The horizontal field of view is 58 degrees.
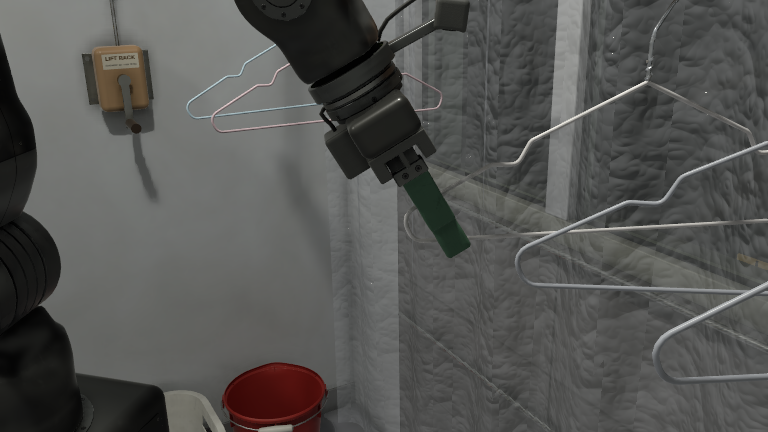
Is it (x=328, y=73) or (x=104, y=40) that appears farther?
(x=104, y=40)

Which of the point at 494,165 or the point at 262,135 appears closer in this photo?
the point at 494,165

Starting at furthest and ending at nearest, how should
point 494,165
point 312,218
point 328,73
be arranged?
point 312,218 → point 494,165 → point 328,73

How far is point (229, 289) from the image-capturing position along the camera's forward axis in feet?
6.435

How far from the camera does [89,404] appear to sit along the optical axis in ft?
2.553

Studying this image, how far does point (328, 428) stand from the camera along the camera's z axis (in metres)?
2.164

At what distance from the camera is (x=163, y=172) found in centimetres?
177.9

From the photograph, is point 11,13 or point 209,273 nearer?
point 11,13

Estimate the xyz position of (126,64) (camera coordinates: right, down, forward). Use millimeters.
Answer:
(-601, -353, 1606)

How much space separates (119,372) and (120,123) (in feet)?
2.230

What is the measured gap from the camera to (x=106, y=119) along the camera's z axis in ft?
5.500

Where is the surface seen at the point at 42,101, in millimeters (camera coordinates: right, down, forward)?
(-793, -266, 1598)

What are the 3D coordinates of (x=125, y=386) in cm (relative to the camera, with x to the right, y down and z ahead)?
(-30.6, 20.2, 81.5)

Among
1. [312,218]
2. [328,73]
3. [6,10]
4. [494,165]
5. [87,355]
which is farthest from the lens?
[312,218]

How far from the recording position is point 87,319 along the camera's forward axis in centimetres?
178.8

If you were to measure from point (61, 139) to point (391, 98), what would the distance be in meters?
1.396

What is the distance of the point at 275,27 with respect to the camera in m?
0.477

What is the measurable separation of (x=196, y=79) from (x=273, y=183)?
356 mm

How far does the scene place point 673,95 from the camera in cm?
55.5

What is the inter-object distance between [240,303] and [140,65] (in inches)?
28.66

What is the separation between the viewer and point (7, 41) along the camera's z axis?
153.1cm

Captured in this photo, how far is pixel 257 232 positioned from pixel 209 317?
0.277 m

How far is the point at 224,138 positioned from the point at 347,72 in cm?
141.0
